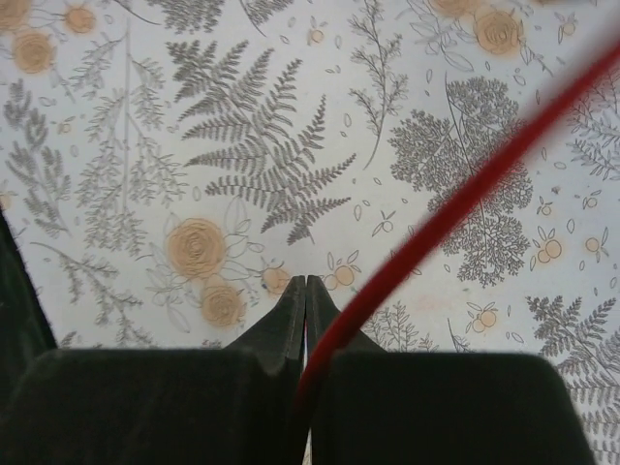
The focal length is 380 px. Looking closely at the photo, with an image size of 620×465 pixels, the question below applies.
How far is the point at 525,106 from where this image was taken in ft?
0.78

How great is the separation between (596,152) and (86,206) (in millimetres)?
332

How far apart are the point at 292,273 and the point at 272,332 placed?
15.8cm

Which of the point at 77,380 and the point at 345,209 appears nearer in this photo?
the point at 77,380

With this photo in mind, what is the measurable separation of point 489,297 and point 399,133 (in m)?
0.12

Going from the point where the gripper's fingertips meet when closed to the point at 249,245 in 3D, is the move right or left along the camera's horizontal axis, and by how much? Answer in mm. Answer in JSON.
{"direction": "left", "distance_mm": 38}

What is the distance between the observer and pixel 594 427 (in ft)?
0.78

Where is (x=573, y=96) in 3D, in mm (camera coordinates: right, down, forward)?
(166, -89, 237)

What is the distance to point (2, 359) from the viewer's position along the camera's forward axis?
0.828 feet

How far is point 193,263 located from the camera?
0.25 meters

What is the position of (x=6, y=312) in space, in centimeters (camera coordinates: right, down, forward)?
(-20.5, 5.1, 25.4)

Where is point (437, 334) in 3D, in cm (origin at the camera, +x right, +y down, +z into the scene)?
(8.1, 6.2, 24.2)

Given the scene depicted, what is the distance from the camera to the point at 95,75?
0.833ft

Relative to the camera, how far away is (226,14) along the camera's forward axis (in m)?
0.25

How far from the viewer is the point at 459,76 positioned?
24.1 centimetres

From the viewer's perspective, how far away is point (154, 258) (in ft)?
0.82

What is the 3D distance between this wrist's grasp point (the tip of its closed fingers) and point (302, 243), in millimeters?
98

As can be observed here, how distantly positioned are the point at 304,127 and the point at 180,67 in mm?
92

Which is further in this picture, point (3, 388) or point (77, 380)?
point (3, 388)

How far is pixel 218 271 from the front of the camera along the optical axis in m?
0.25

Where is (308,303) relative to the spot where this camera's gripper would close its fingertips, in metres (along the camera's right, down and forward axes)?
(0.001, 0.001, -0.037)

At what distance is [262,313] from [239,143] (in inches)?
4.39

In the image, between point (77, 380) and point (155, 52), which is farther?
point (155, 52)

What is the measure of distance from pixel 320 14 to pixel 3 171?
0.24 m

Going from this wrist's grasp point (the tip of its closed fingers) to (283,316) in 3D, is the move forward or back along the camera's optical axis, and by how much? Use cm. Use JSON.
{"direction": "back", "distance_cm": 4.8}
